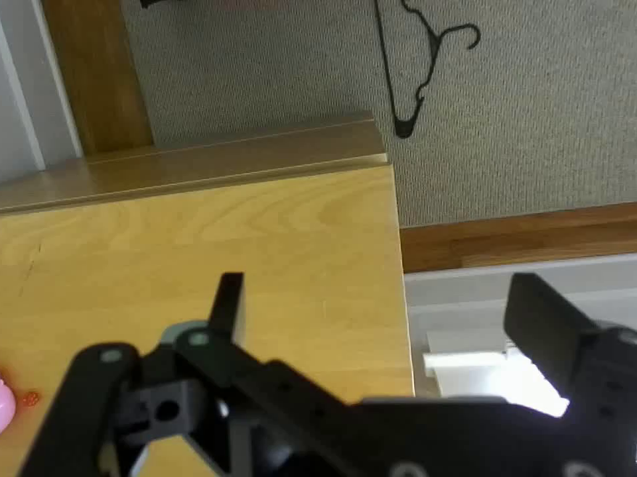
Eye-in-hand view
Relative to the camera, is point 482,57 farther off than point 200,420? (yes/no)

yes

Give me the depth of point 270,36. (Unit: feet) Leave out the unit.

4.0

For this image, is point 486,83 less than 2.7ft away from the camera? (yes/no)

no

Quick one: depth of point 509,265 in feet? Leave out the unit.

4.5

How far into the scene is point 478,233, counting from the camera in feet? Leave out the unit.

4.5

